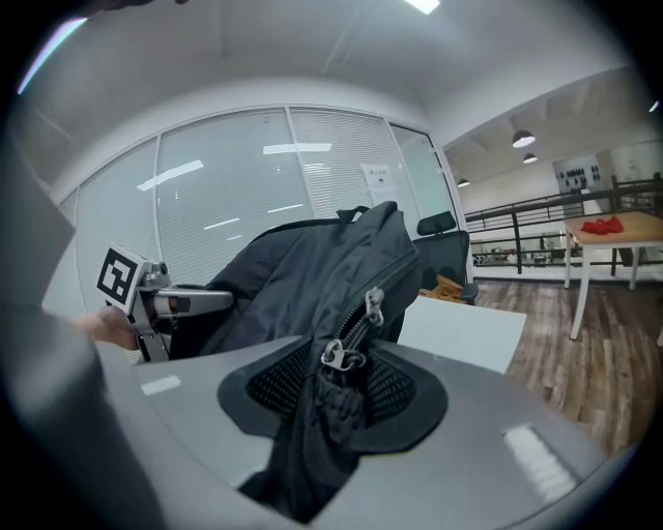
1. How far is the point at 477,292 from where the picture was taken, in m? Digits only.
0.619
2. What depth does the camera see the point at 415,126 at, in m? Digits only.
1.558
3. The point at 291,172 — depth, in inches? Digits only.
40.4
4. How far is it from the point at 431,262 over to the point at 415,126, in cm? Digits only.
188.3
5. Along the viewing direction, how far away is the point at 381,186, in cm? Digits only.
129.7
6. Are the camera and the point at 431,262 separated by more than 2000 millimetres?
no
